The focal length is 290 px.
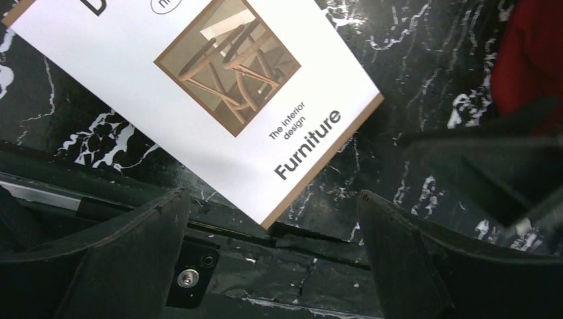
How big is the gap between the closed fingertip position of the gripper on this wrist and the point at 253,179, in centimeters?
8.2

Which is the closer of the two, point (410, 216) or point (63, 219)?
point (410, 216)

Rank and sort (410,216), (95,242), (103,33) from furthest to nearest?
(103,33) > (410,216) > (95,242)

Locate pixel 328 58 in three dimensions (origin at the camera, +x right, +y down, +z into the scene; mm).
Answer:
(41, -81, 226)

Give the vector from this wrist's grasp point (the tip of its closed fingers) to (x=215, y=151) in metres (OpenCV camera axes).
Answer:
(-0.043, -0.026, 0.065)

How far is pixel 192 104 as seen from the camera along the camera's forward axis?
7.92 inches

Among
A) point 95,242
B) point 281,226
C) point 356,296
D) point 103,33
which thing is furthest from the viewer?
point 356,296

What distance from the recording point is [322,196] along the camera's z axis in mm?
308

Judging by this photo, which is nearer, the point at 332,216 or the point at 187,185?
the point at 187,185

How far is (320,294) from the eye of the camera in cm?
34.4

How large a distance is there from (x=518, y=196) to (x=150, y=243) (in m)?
0.215

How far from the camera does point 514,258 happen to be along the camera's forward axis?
0.208ft

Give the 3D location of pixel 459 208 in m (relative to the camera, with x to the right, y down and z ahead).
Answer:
(0.249, 0.063, 0.387)

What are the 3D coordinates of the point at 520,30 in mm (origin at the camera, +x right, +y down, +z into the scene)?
(275, -149, 320)

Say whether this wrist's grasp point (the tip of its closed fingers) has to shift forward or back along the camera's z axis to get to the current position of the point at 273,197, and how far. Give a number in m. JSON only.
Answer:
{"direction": "forward", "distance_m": 0.090}

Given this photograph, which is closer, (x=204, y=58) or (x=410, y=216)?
(x=410, y=216)

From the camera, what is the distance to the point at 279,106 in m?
0.222

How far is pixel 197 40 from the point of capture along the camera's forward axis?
0.632ft

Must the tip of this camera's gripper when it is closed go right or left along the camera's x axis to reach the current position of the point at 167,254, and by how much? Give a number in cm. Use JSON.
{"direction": "left", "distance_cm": 4.4}

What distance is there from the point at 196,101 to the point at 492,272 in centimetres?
18.8

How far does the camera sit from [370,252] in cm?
13.1

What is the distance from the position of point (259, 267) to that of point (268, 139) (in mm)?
156

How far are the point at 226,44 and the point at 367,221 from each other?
0.149 m

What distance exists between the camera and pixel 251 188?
0.231 meters

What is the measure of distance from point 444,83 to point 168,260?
340mm

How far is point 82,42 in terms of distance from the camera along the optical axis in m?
0.172

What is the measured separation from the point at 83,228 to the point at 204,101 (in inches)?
5.90
